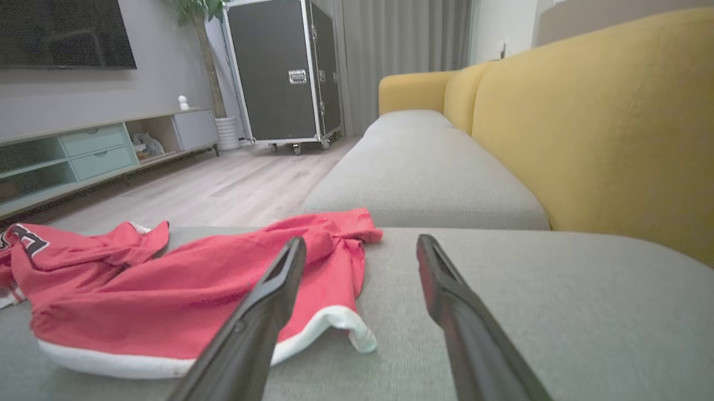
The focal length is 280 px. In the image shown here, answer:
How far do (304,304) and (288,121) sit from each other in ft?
8.613

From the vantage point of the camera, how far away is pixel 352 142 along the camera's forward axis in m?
3.149

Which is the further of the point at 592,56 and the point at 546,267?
the point at 592,56

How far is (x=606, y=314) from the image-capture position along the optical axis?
24.0 cm

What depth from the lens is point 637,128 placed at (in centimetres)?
41.5

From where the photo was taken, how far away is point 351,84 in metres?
3.411

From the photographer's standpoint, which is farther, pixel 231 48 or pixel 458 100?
pixel 231 48

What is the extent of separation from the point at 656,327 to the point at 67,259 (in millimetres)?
610

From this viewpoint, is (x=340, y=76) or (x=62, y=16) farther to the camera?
(x=340, y=76)

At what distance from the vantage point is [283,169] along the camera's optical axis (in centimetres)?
226.8

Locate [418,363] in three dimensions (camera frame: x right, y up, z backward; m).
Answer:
(0.046, -0.106, -0.205)

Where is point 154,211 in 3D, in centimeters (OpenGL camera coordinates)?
(-120.6, 6.3, -160.6)

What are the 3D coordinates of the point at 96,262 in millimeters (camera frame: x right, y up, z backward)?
(-312, -47, -319)

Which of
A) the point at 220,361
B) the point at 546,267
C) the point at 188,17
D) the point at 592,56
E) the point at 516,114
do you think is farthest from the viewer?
the point at 188,17

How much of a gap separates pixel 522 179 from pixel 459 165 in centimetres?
17.7

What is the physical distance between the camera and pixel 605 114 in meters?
0.452

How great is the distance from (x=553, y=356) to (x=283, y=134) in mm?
2771

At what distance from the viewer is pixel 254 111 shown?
2.602 m

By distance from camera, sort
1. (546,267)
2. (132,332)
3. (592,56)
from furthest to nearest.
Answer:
(592,56), (546,267), (132,332)

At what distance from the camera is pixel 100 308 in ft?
0.692

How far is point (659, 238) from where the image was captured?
46.7cm

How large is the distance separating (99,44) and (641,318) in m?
3.128

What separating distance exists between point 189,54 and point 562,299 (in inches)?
150.47
